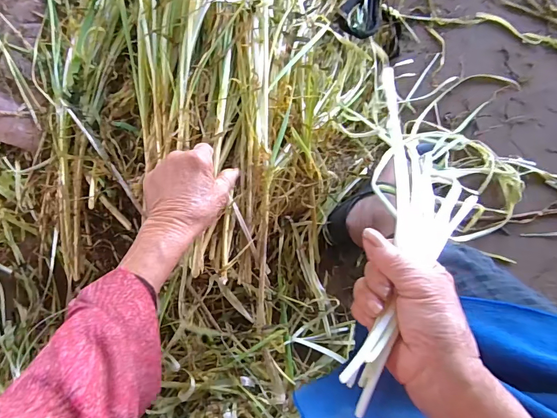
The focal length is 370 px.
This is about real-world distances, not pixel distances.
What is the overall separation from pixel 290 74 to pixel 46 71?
0.399 metres

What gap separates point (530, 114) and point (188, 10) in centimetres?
60.0

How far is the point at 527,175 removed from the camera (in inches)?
26.03

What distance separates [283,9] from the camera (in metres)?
0.477

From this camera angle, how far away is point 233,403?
500mm

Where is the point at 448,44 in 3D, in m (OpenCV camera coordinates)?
(0.285, -0.286, 0.691)

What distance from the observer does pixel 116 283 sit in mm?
280

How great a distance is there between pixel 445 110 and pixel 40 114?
669 mm

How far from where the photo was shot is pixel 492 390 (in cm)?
24.7

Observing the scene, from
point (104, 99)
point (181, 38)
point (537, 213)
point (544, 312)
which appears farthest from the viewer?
point (537, 213)

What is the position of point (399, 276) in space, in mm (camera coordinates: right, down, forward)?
(80, 46, 274)

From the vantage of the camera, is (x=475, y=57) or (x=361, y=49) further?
(x=475, y=57)

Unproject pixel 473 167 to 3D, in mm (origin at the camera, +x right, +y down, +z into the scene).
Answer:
(311, -70, 667)

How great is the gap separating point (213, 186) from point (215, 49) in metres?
0.179

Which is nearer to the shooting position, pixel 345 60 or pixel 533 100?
pixel 345 60

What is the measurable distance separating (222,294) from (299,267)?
0.124 m

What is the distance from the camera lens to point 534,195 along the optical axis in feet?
2.174

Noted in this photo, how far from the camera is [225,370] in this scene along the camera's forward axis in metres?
0.512

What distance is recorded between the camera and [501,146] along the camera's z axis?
26.40 inches

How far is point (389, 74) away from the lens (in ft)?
1.444

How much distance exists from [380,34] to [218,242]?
450 mm

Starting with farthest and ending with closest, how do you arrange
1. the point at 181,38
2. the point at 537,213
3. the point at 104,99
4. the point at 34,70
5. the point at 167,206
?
1. the point at 537,213
2. the point at 34,70
3. the point at 104,99
4. the point at 181,38
5. the point at 167,206

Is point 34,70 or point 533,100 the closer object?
point 34,70
